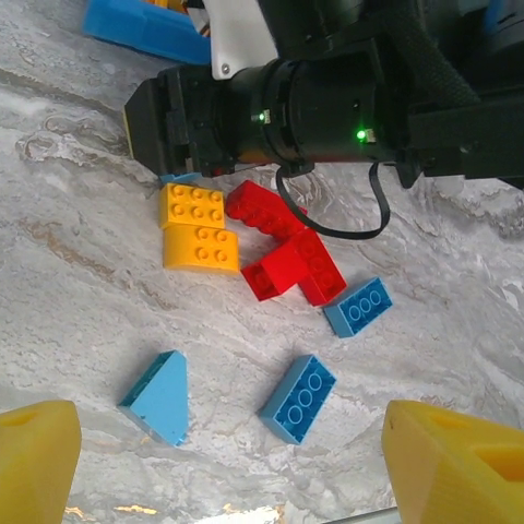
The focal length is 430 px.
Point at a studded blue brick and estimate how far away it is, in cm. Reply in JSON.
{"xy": [358, 307], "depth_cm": 38.5}
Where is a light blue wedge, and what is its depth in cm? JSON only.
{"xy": [159, 396], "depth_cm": 27.0}
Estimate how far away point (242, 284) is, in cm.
35.8
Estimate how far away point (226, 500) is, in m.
0.304
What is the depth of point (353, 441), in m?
0.369
